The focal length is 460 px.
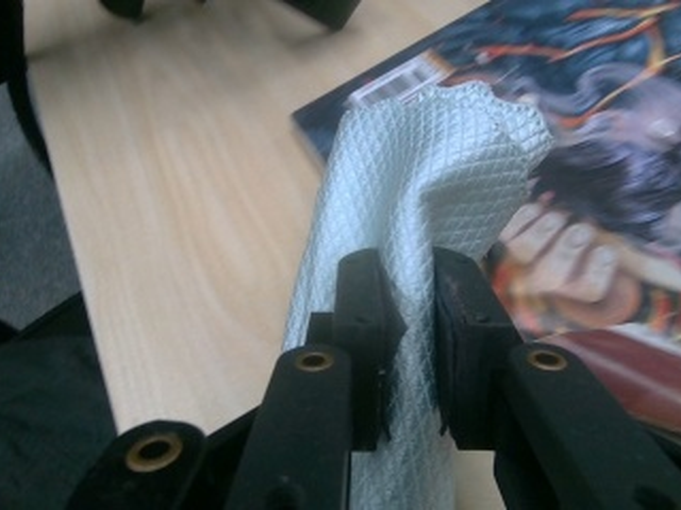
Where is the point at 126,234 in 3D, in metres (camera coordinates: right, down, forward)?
(-0.091, -0.009, 0.199)

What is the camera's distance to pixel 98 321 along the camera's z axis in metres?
0.18

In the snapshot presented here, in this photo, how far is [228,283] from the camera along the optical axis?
175 mm

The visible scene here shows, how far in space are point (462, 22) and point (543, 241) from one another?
0.12m

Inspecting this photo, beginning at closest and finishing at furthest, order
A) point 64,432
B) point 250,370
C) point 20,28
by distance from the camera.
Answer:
point 250,370, point 64,432, point 20,28

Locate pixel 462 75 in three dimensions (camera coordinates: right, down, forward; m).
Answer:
(0.050, -0.073, 0.185)

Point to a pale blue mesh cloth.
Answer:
[420, 181]

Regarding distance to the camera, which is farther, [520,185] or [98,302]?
[98,302]

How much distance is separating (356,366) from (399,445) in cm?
1.8

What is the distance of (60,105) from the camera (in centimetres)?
25.7

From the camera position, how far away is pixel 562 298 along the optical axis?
13.3 centimetres

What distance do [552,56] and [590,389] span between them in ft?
0.52

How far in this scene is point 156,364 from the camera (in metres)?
0.17

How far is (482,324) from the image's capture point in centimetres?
7.0

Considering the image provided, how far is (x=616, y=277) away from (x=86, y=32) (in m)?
0.31

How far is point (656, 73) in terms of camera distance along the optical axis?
16.0 cm

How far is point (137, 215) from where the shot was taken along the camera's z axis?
203 mm
